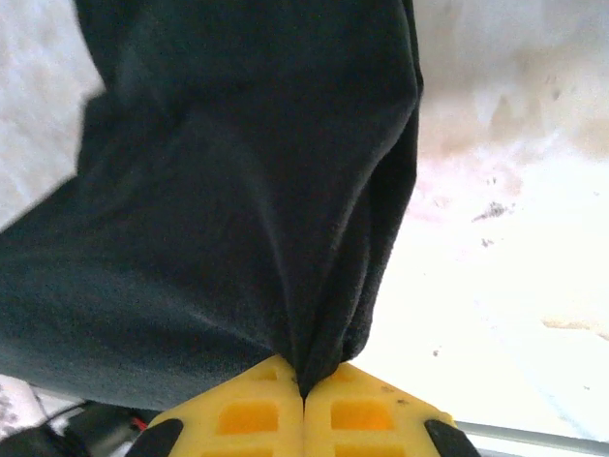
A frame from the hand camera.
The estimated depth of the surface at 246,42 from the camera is 20.7 centimetres.
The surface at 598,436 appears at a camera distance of 19.0 centimetres.
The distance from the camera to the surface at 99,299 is 18.0 centimetres.
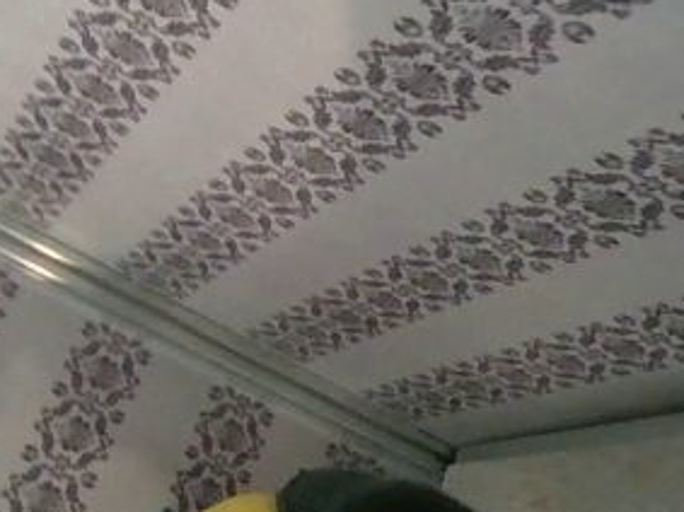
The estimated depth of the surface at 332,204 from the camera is 63.7 centimetres.
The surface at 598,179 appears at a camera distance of 52.7 centimetres.
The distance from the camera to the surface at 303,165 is 60.6 centimetres.
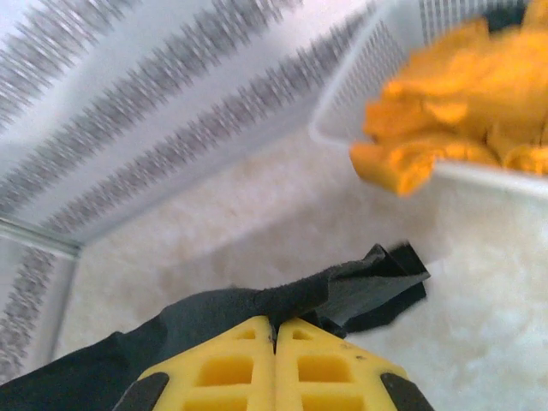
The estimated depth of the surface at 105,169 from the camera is 70.7 centimetres.
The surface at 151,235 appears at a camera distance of 72.9 centimetres.
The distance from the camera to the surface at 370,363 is 6.6 centimetres.
